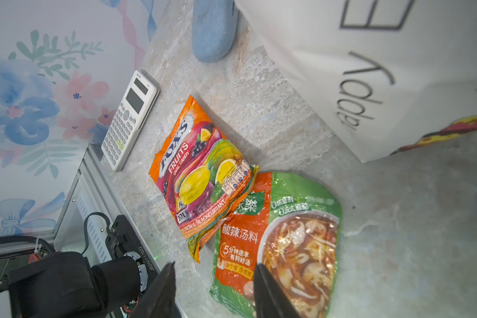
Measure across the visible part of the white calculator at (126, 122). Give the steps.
Real size ≈ 16.5 cm
Edges: (108, 161), (148, 79)
Size in pixels = √((148 − 108)² + (161 − 79)²) = 91 px
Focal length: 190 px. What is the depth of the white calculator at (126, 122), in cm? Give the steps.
Distance from the camera = focal length × real size / size in pixels = 190 × 16.5 / 91 = 34.5 cm
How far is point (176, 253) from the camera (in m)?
0.271
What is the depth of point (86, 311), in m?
0.204
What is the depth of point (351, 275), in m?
0.160
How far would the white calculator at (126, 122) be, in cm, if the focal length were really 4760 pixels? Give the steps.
Distance from the camera = focal length × real size / size in pixels = 4760 × 16.5 / 91 = 863.1 cm
